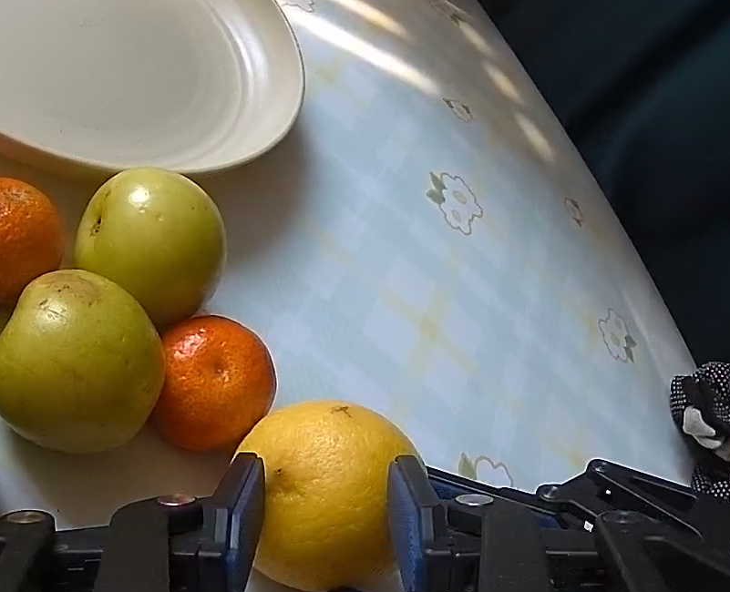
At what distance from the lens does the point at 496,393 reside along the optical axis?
30.7 cm

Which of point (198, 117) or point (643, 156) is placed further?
point (643, 156)

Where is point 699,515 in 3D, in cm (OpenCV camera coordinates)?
(11.8, 7.5, 20.9)

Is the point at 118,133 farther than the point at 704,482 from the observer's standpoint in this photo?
No

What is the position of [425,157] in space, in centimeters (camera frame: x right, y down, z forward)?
(3.4, -7.8, 37.6)

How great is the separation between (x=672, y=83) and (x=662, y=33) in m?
0.049

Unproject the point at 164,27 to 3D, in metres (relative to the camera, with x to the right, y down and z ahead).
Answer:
(-0.089, -0.122, 0.281)

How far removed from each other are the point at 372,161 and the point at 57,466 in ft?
0.734

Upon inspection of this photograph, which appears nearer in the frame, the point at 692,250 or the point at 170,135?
the point at 170,135

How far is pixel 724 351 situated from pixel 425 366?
407 millimetres

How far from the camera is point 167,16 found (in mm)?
285

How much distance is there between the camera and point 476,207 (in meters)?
0.383

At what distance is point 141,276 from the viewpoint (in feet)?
0.583

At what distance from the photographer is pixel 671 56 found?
0.551 meters

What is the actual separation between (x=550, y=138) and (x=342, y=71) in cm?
22.4

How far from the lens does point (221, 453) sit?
201 millimetres

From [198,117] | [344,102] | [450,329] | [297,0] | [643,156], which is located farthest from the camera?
[643,156]

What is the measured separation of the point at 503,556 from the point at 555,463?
9.50 inches

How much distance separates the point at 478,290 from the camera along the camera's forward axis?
0.341 metres

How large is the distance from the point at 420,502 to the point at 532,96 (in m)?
0.497

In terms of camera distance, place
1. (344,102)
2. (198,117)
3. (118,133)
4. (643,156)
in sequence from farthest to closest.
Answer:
(643,156)
(344,102)
(198,117)
(118,133)

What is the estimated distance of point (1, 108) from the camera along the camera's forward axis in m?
0.205

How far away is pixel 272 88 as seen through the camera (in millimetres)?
287
